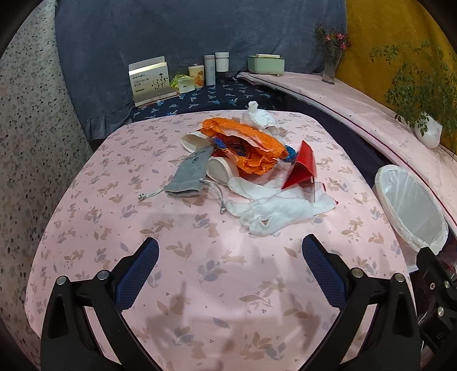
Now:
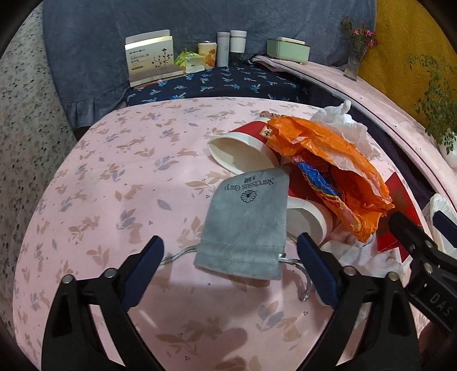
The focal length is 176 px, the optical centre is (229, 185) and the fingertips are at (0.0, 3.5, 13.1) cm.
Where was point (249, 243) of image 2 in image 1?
[189, 177]
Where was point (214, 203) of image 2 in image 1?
[179, 167]
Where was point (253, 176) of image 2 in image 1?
[198, 151]
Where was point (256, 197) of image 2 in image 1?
[198, 159]
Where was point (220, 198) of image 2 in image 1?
[183, 164]
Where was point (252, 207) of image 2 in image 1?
[195, 164]
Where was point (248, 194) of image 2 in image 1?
[195, 159]
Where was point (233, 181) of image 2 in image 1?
[190, 155]
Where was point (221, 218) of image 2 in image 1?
[181, 172]
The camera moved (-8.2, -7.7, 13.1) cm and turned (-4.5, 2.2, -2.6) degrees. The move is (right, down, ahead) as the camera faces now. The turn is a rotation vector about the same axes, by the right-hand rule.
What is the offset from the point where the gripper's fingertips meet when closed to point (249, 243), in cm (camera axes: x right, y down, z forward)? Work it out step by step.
Match in image 1: (189, 177)
Lens distortion: small
With the camera's turn undone = (189, 177) rotated by (4.5, -2.2, 2.6) degrees = (182, 161)
Parallax in y = 161 - 243 = -82 px
Pixels from centre = 161 - 185 = -24 px
Depth = (focal length * move down - pixels from centre * move ahead) / parallax = (176 * (-7.7) - (-24) * 13.1) / (-82) = (-1355.2 - (-314.4)) / (-82) = -1040.8 / (-82) = 12.7 cm
Right of the camera ~ 1.5 cm
Down from the camera ~ 4.4 cm
Offset = (right, down, depth) - fingertips = (1.5, 4.4, 12.7) - (0.0, 3.5, 13.1) = (1.5, 0.9, -0.4) cm
If I closed now, would that point be between the fingertips? yes
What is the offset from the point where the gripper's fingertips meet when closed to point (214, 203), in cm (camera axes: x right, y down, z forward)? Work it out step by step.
Match in image 1: (179, 167)
Lens distortion: small
With the camera's turn undone = (179, 167) rotated by (4.5, -2.2, 2.6) degrees = (172, 150)
Parallax in y = 150 - 203 = -53 px
Pixels from centre = 150 - 185 = -35 px
Depth = (focal length * move down - pixels from centre * move ahead) / parallax = (176 * (-7.7) - (-35) * 13.1) / (-53) = (-1355.2 - (-458.5)) / (-53) = -896.7 / (-53) = 16.9 cm
Right of the camera = (x - centre x) * depth / focal length = (214 - 229) * 16.9 / 176 = -1.4 cm
Down from the camera = (y - centre y) * depth / focal length = (203 - 185) * 16.9 / 176 = 1.7 cm
Offset = (right, down, depth) - fingertips = (-1.4, 1.7, 16.9) - (0.0, 3.5, 13.1) = (-1.4, -1.8, 3.8) cm
If I closed now, would that point be between the fingertips? no
